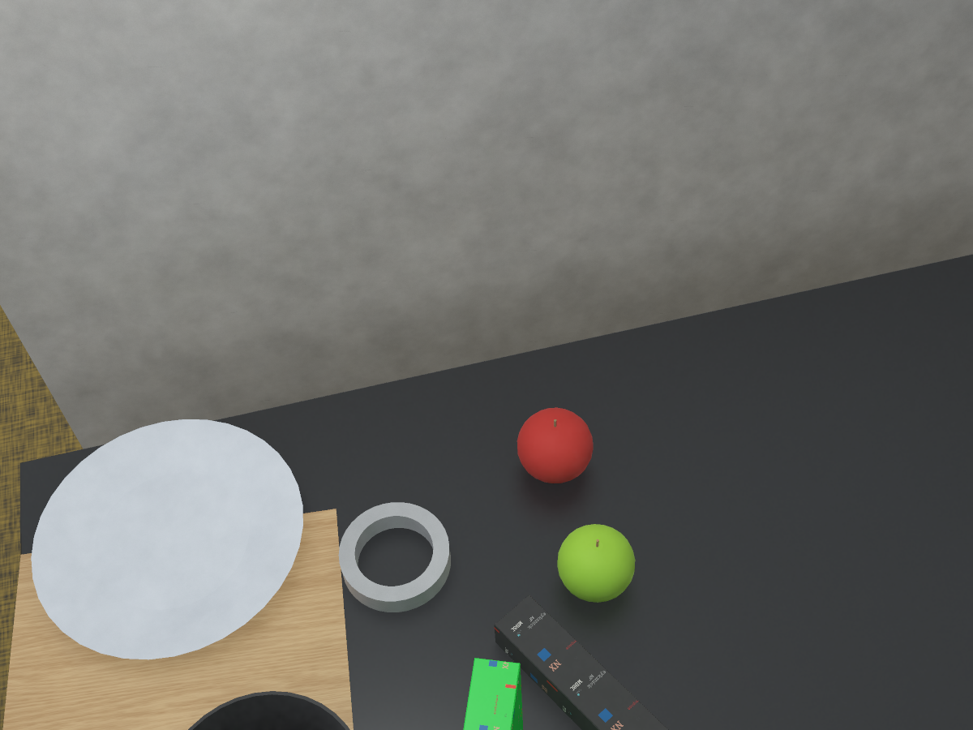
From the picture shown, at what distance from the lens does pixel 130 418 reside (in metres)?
1.563

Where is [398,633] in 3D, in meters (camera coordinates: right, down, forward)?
(-0.083, 0.253, 1.122)

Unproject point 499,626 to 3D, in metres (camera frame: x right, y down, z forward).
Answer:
(0.011, 0.237, 1.078)

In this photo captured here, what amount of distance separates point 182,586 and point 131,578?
52 millimetres

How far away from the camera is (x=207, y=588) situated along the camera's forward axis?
1152 millimetres

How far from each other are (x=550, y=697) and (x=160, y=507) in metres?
0.441

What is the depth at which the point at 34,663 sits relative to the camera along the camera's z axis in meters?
1.118

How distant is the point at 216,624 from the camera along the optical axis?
111.8cm

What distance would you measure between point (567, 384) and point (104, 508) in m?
0.498

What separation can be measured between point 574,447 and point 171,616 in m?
0.419

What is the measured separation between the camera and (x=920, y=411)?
1.247 m

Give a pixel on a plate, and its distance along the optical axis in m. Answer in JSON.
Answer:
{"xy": [167, 538], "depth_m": 1.187}

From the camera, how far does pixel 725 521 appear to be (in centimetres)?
117.8

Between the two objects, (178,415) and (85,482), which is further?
(178,415)

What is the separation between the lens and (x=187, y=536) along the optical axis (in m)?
1.188

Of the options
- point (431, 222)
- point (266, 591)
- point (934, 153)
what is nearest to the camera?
point (266, 591)

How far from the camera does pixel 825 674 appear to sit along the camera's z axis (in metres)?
1.081

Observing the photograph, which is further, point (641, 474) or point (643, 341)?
point (643, 341)
